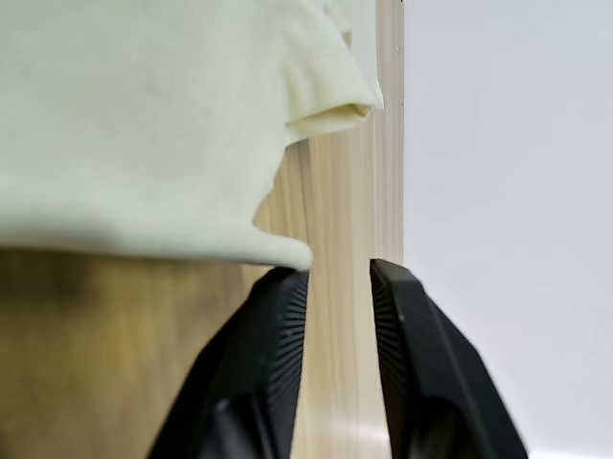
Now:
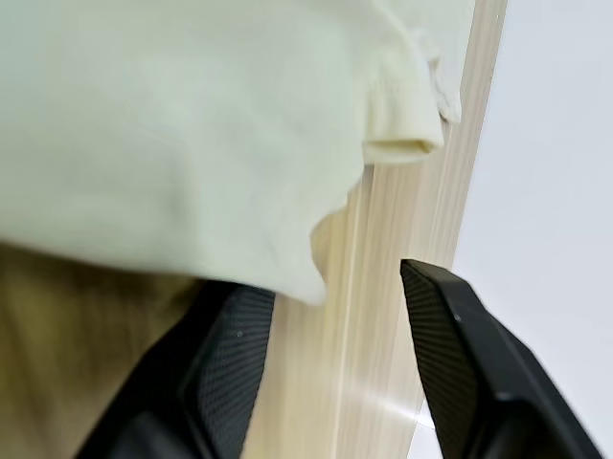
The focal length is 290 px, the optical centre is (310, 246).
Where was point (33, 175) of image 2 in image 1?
out of view
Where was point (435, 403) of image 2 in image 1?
on the gripper
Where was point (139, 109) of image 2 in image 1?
out of view
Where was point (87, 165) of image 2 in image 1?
out of view
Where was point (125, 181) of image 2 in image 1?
out of view
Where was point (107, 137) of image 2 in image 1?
out of view
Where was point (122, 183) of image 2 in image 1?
out of view
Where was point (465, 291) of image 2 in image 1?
on the gripper
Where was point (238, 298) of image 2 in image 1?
on the gripper
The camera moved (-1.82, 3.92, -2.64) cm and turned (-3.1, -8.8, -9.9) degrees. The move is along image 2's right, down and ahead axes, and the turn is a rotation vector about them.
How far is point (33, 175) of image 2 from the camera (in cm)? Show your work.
Same point in image 1: out of view, so can't triangulate
Depth: about 5.6 cm
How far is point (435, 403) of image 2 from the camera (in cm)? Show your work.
Same point in image 1: it moves with the camera, so can't triangulate
Depth: about 6.9 cm
